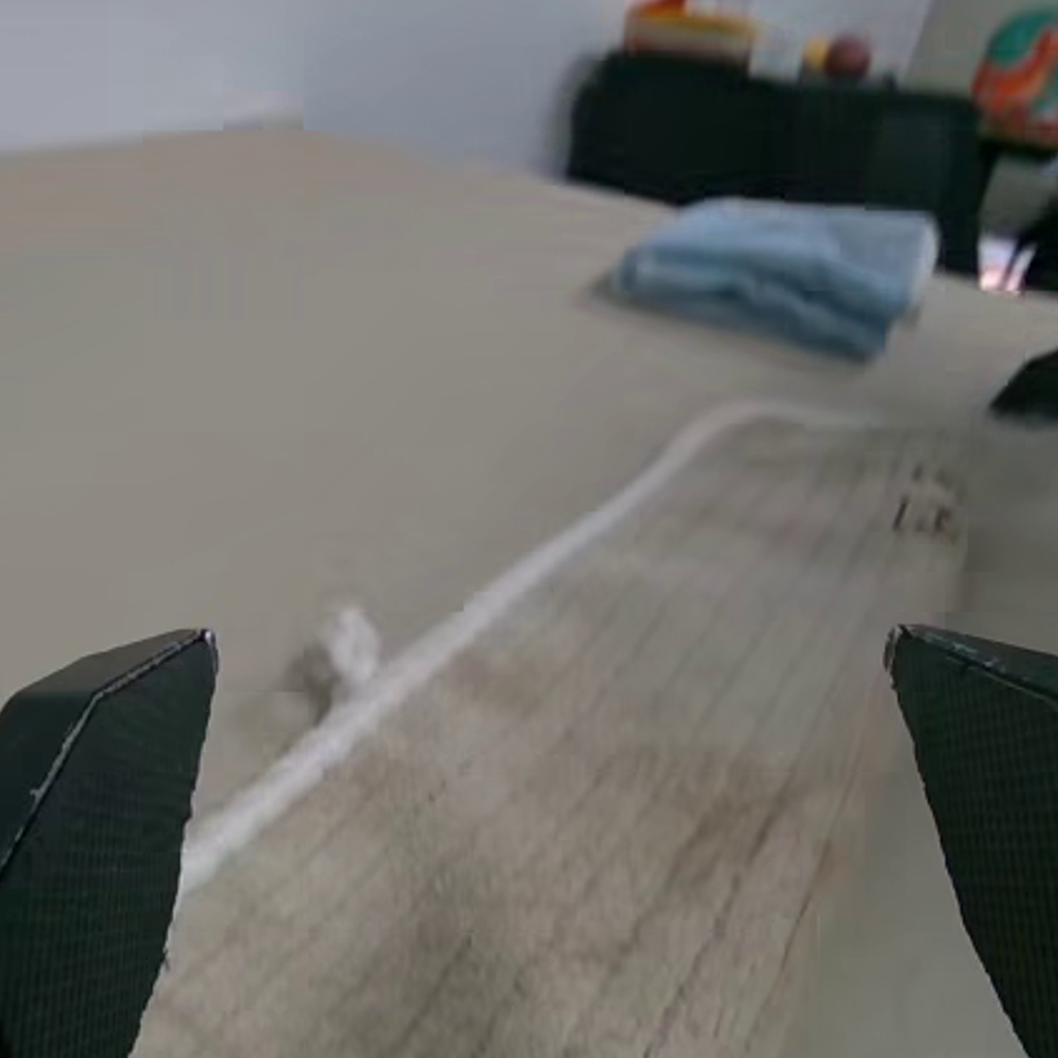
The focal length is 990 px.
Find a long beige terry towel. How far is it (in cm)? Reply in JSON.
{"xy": [495, 933], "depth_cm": 17.6}
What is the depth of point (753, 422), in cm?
40.4
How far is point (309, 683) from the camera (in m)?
0.237
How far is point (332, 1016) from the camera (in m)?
0.161
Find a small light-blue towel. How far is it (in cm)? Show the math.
Pixel: (818, 277)
Edges: (621, 260), (923, 290)
Apparent size = sqrt((923 - 621)^2 + (290 - 260)^2) = 303 px
Physical size ≈ 15.4 cm
Depth = focal length * physical size / apparent size = 990 * 15.4 / 303 = 50.3 cm
